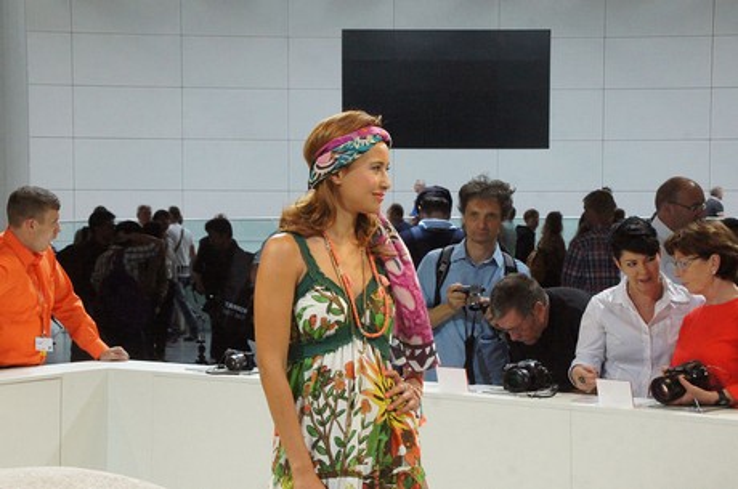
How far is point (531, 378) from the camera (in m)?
6.098
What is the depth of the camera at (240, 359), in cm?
695.0
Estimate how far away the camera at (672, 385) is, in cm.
580.0
